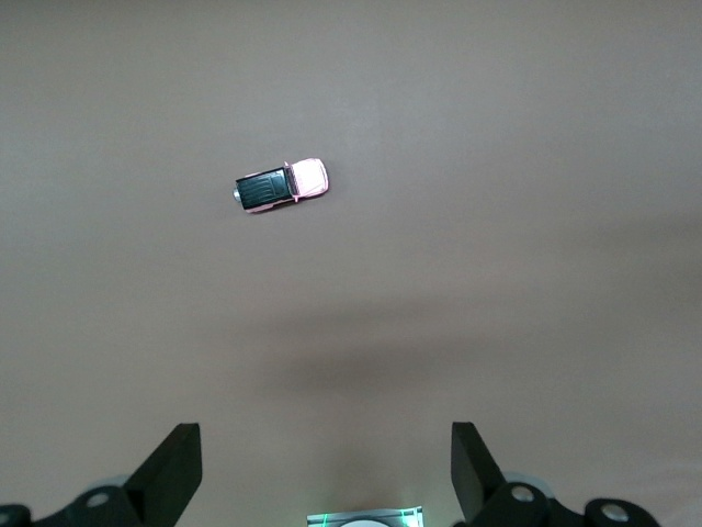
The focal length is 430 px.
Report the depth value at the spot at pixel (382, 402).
0.673 metres
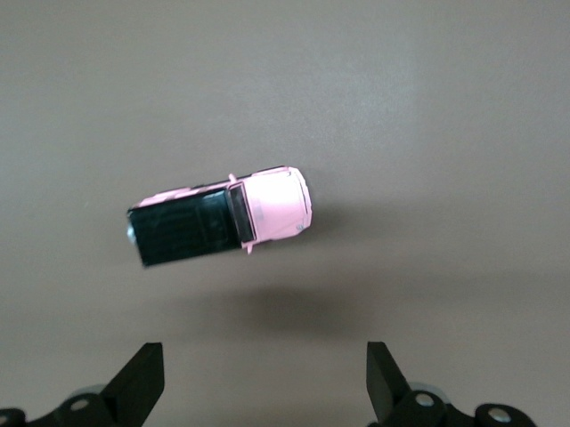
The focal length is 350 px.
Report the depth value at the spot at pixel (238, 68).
0.259 metres
